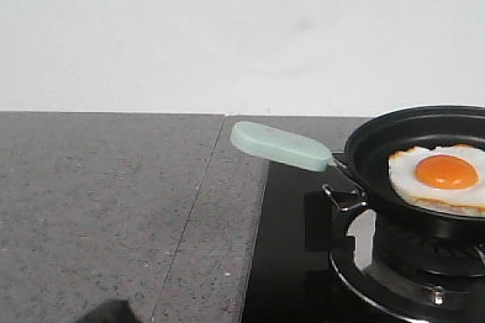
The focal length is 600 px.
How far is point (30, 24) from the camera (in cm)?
64.8
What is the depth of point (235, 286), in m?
0.438
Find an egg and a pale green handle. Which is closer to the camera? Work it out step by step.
Egg: at (462, 179), depth: about 41.1 cm
Pale green handle: at (280, 146), depth: about 37.1 cm
Compare the depths: 37.1 < 41.1
Closer to the camera: pale green handle
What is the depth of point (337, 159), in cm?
42.2
